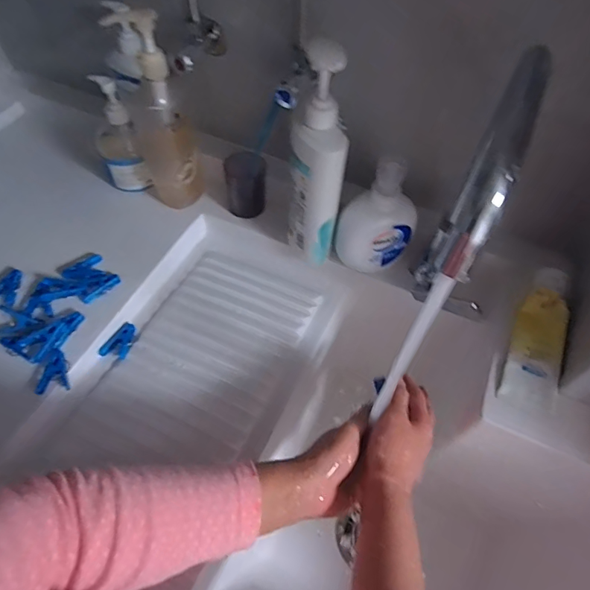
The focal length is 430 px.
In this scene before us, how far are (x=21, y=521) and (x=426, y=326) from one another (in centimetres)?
30.3

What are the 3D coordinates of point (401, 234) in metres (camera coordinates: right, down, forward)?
(0.141, -0.080, 0.570)

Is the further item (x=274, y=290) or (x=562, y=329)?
(x=274, y=290)

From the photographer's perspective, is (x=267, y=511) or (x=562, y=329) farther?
(x=562, y=329)

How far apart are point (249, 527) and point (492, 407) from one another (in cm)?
29.1

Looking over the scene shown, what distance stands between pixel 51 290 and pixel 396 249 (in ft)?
1.535

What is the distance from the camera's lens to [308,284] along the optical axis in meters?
0.683

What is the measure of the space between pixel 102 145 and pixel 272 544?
0.635m

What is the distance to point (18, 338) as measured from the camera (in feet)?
1.765

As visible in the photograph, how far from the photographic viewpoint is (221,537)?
1.161 feet

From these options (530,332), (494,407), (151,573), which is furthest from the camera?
(530,332)

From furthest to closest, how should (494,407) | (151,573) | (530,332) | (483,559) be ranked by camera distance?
(483,559) → (530,332) → (494,407) → (151,573)

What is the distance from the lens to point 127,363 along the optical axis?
21.76 inches

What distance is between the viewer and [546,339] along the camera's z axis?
518mm

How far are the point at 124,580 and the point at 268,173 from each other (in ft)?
1.740

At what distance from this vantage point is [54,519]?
291mm

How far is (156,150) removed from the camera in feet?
2.007

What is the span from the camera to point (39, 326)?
0.544 m

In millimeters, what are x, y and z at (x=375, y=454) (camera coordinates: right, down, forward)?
(77, 152, 411)

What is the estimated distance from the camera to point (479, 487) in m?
0.692

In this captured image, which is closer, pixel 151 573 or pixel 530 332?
pixel 151 573

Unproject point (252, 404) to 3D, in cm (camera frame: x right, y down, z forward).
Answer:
(-5.3, 13.5, 53.3)

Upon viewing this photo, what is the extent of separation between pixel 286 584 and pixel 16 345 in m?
0.475
